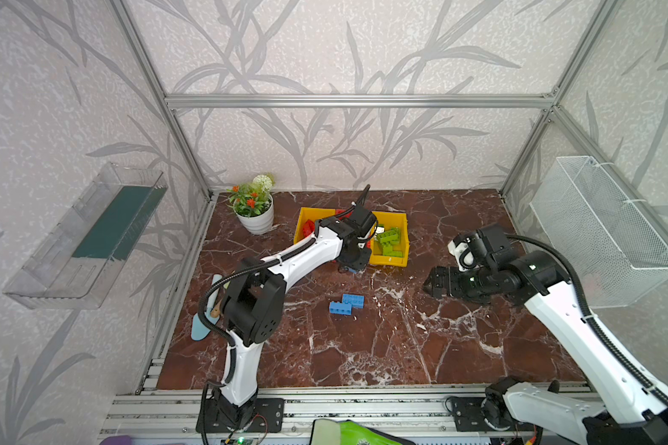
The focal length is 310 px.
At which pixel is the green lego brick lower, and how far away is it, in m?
(389, 238), 1.041 m
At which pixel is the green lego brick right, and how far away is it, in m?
(388, 250), 1.024 m
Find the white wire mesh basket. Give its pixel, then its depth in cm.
(611, 249), 64.5 cm
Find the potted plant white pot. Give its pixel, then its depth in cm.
(261, 224), 104.9 cm
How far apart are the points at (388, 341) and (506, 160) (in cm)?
79.8
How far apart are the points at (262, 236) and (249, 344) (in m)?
0.601
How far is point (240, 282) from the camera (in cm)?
52.0
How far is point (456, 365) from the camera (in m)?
0.826
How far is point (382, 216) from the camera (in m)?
1.055
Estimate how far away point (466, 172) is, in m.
1.215
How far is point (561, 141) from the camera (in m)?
0.970
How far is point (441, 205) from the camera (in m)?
1.192
